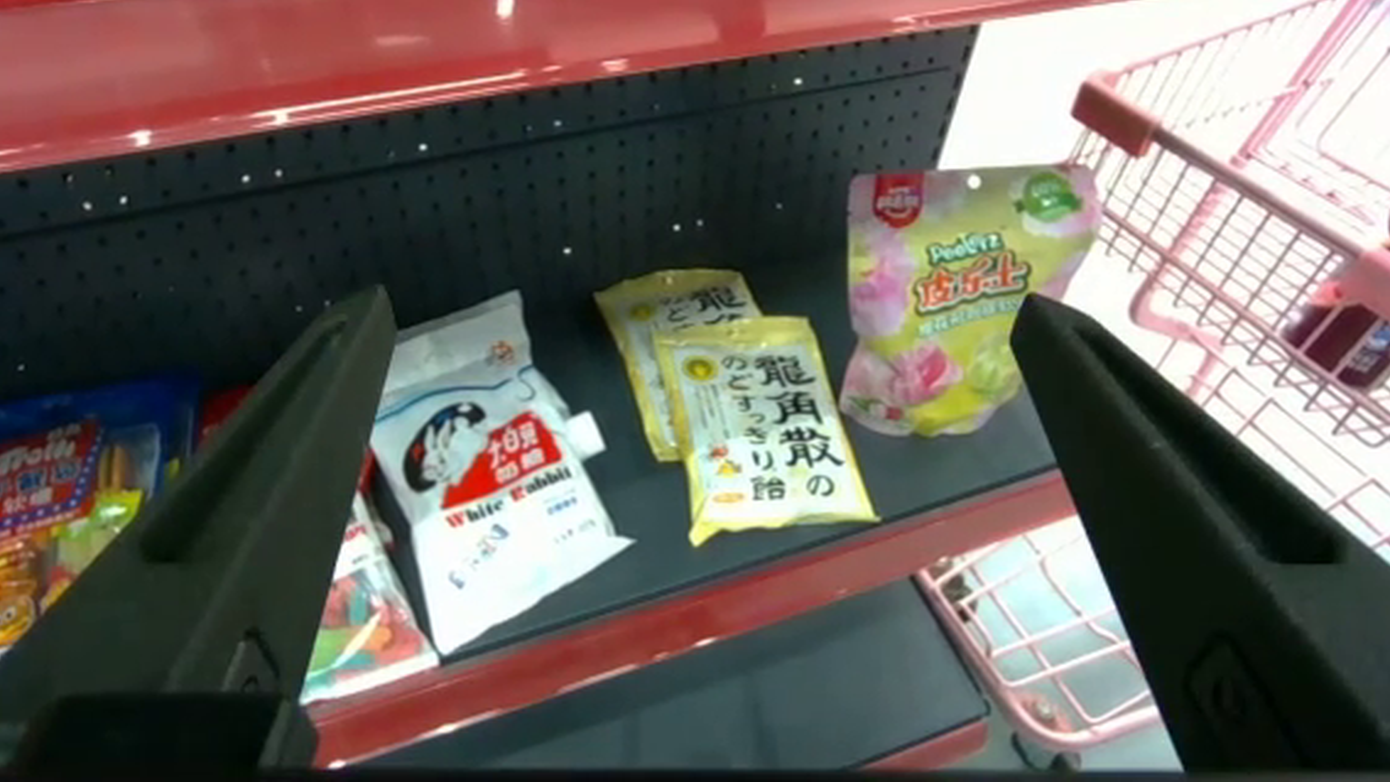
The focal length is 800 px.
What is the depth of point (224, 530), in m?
0.086
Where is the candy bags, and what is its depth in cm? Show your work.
Position in the image: (778, 413)
Edges: (679, 443), (838, 412)
Apparent span = √((838 − 679)² + (443 − 412)²) = 162 px
True span ≈ 12.5 cm
Distance from the camera = focal length × true span ÷ apparent span = 800 × 12.5 ÷ 162 = 61.7 cm
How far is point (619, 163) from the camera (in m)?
0.639
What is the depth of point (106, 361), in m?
0.603
